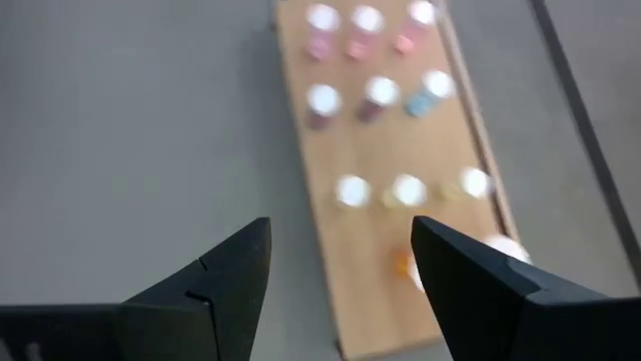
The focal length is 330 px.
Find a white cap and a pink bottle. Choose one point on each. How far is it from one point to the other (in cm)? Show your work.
White cap: pixel (324, 98), depth ~ 29.5 cm
Pink bottle: pixel (324, 19), depth ~ 30.9 cm
Difference across the image ~ 7.9 cm
Depth difference = 30.9 - 29.5 = 1.4 cm
Straight-line distance = sqrt(difference across the image**2 + depth difference**2) = sqrt(7.9**2 + 1.4**2) = 8.0 cm
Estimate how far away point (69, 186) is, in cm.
36.1
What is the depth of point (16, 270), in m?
0.34
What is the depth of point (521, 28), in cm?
137.6
